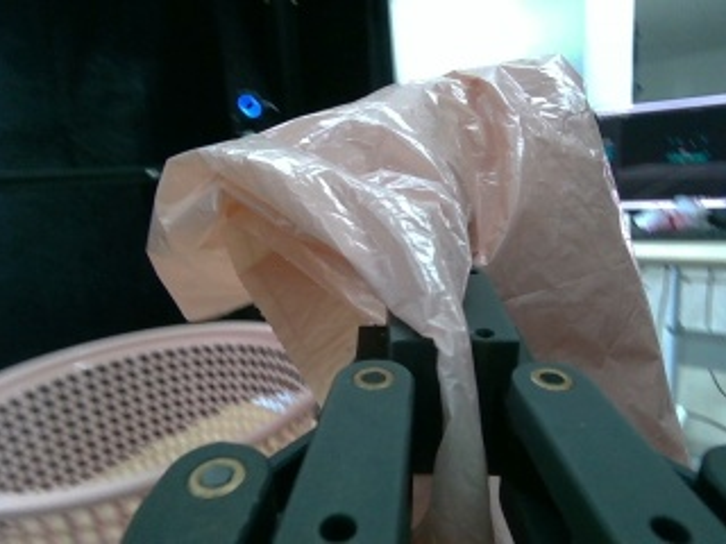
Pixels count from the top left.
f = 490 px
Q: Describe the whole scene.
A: A dark gripper holds a crumpled, shiny, pale pink plastic sheet or bag up close to the camera. A pink basket with a perforated side sits at the lower left, in front of a dark background with a blue light. On the right, the blurry background is brighter, with what looks like a screen above a pale surface.
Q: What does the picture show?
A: A dark gripper pinches a thin, crumpled pale pink plastic sheet or bag beside a pink perforated basket.
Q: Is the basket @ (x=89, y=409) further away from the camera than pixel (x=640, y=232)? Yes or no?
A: No.
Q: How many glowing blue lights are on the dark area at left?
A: There is one glowing blue light.
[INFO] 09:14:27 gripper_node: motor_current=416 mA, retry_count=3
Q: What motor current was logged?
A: The logged motor current was 416 mA.
